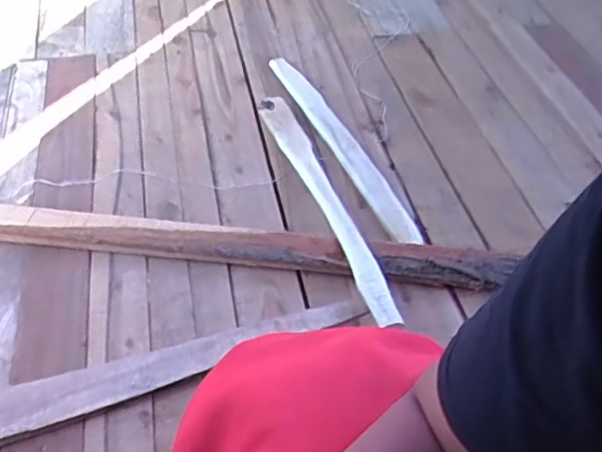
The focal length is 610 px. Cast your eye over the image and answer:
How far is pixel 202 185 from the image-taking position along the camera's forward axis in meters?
0.898

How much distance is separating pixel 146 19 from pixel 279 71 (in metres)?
0.323

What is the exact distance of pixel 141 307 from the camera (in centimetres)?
73.7

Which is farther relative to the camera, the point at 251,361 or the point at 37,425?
the point at 37,425

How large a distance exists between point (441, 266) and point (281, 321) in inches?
8.85

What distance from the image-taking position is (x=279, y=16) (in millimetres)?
1227

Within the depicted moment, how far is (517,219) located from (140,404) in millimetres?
608

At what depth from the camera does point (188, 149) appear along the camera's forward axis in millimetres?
936

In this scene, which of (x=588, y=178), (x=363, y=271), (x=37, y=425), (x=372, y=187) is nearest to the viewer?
(x=37, y=425)

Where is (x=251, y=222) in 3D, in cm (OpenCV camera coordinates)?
(-7.0, -0.6, 85.9)

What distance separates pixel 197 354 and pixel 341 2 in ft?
3.017

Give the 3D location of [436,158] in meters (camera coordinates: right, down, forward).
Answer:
(0.214, -0.107, 0.954)

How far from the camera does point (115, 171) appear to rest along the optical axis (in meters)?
0.883

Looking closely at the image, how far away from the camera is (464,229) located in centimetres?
86.5

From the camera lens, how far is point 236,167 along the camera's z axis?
931 millimetres

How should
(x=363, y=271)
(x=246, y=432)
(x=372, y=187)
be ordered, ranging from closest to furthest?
(x=246, y=432)
(x=363, y=271)
(x=372, y=187)

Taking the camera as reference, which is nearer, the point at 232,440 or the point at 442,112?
the point at 232,440

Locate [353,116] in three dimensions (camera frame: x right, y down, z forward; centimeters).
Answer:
(8.8, -18.4, 102.3)

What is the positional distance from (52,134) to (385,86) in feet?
1.888

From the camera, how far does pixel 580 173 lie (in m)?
1.009

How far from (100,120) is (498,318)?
790mm

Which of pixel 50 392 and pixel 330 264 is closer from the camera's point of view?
pixel 50 392

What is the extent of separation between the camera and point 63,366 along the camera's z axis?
66.8cm
